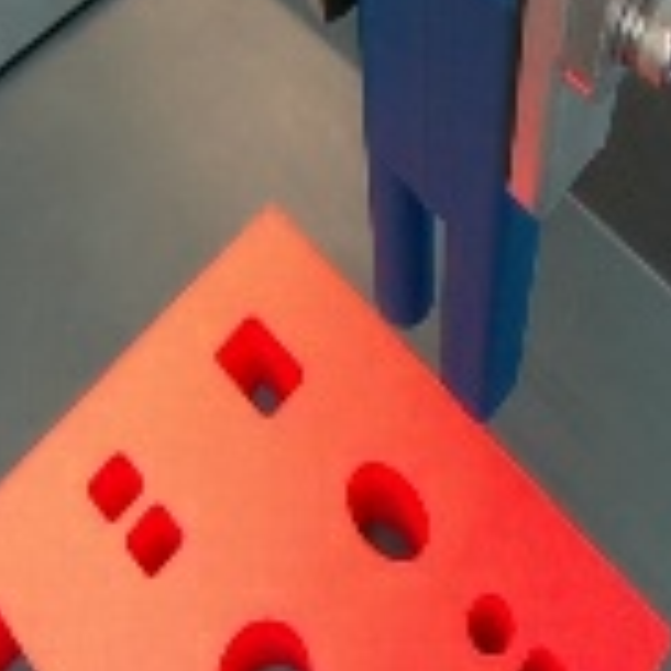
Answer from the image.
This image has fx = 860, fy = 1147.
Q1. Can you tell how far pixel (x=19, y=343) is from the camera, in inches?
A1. 17.7 in.

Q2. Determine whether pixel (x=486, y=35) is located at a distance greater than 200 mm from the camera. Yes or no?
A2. No

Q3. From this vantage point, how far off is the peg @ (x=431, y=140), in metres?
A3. The depth is 0.150 m.

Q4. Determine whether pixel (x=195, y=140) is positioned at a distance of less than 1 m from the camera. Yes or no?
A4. Yes

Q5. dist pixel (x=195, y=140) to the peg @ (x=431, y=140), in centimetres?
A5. I'd say 36.8 cm.

